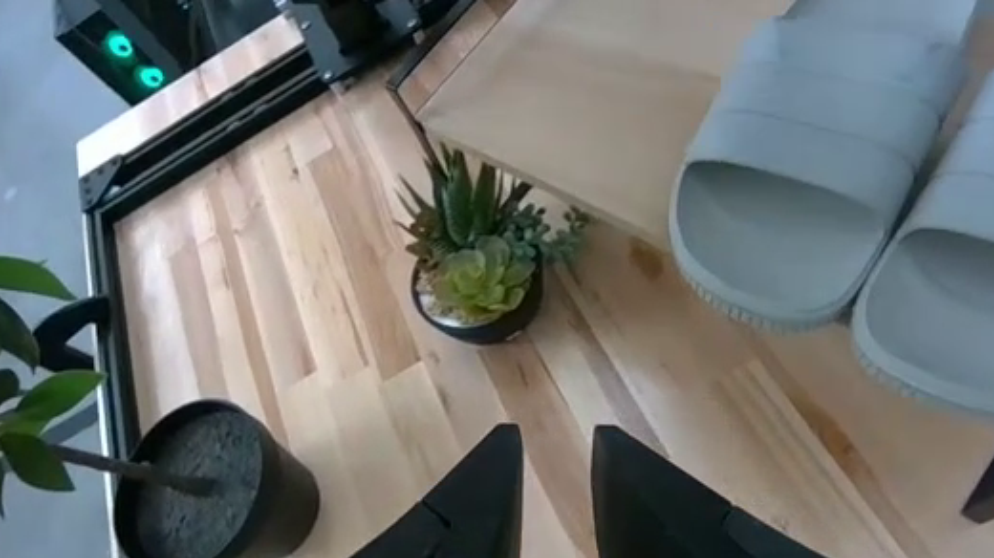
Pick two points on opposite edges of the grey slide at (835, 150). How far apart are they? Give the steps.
Real size ≈ 9.3 cm
Edge pixels: (720, 95), (910, 186)
Size in pixels = √((910 − 720)² + (186 − 95)²) = 211 px
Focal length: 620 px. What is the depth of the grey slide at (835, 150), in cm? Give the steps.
Distance = focal length × real size / size in pixels = 620 × 9.3 / 211 = 27.3 cm
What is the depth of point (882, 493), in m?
0.375
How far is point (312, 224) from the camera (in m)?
0.620
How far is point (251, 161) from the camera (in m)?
0.691
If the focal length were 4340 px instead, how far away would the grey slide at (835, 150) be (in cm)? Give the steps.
Distance = focal length × real size / size in pixels = 4340 × 9.3 / 211 = 191.3 cm
